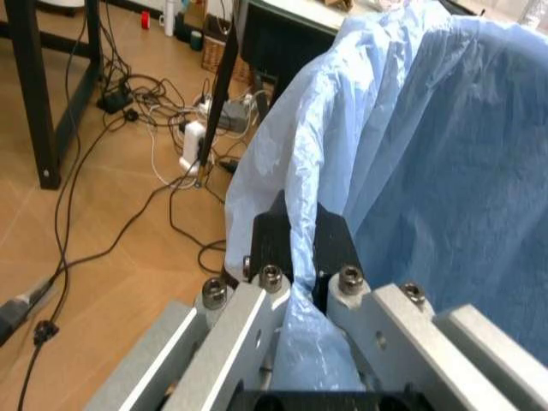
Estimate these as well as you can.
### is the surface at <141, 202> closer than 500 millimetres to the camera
No.

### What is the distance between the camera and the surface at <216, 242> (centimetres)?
111.3 centimetres.

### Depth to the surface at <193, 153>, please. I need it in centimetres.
128.5 centimetres.

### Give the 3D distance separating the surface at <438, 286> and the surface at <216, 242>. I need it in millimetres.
982 millimetres.

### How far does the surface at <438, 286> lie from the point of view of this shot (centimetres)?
19.7 centimetres.

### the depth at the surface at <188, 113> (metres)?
1.624 metres.

